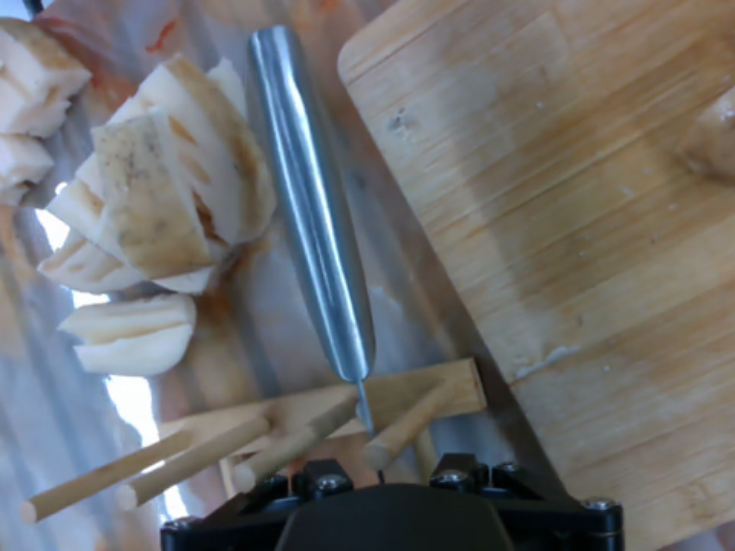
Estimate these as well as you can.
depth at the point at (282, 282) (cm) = 33
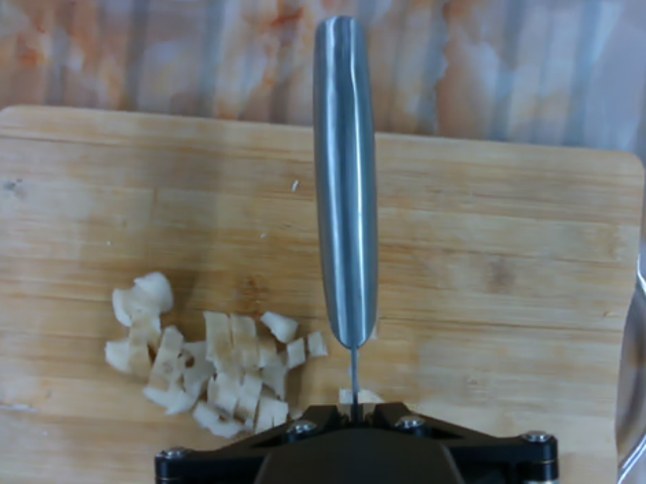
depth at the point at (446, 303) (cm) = 32
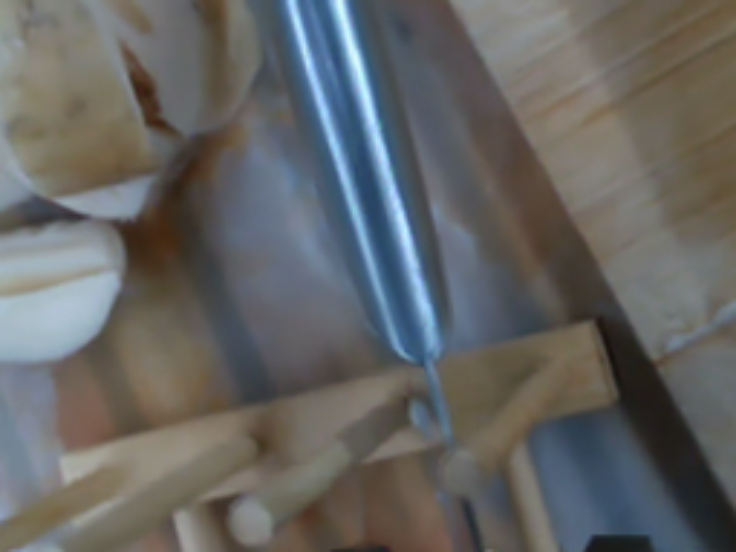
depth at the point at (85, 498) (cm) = 37
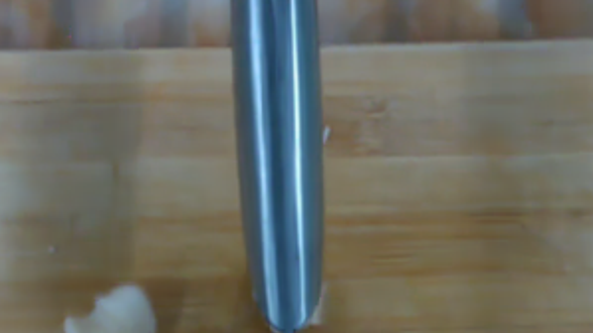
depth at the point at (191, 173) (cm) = 30
